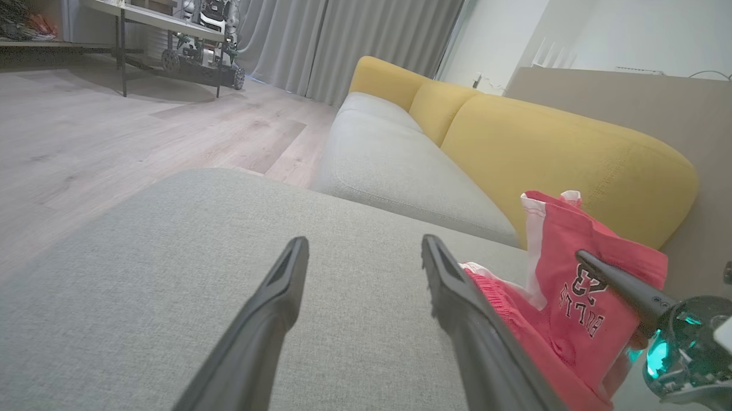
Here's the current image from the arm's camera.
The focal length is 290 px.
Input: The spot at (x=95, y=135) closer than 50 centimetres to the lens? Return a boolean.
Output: False
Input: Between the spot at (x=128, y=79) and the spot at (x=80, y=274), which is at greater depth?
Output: spot at (x=128, y=79)
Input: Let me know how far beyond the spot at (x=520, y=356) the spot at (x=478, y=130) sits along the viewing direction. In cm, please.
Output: 128.3
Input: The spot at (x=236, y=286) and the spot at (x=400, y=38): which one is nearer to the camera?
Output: spot at (x=236, y=286)
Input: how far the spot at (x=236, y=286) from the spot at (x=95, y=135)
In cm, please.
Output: 138.6
